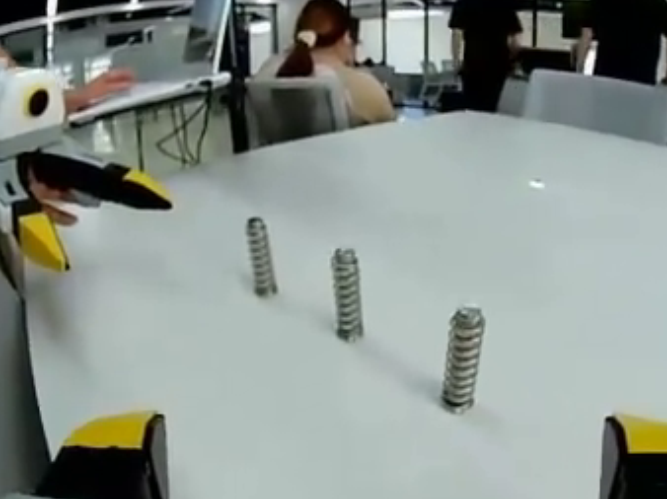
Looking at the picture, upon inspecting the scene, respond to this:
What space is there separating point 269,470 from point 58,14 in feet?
20.239

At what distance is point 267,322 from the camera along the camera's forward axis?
281mm

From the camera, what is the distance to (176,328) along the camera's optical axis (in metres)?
0.277

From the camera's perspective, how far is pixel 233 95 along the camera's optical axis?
0.826 m

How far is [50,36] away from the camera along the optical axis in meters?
3.968

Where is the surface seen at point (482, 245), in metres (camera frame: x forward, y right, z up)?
(0.365, 0.136, 0.003)

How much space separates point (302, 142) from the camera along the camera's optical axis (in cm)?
85.7

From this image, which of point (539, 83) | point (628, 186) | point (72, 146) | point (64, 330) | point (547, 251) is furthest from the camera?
point (539, 83)

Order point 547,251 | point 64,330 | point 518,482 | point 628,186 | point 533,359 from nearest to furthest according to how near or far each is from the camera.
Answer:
point 518,482 → point 533,359 → point 64,330 → point 547,251 → point 628,186

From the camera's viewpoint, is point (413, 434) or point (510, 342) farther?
point (510, 342)

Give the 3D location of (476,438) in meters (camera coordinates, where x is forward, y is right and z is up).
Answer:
(0.176, 0.067, -0.091)

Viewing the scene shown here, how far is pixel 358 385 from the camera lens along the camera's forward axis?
220mm

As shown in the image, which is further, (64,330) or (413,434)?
(64,330)

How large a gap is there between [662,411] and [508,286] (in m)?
0.155

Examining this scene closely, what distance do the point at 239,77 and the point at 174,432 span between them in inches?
30.91

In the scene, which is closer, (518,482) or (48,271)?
(518,482)

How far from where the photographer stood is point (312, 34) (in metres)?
1.242

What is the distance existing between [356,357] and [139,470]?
0.605ft

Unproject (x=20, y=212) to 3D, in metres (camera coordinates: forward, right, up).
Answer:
(0.222, -0.212, 0.023)

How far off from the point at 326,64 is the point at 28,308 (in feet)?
3.977

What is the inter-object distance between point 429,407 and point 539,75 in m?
1.231

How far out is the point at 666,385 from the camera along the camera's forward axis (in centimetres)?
17.7

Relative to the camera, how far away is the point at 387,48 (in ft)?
17.913
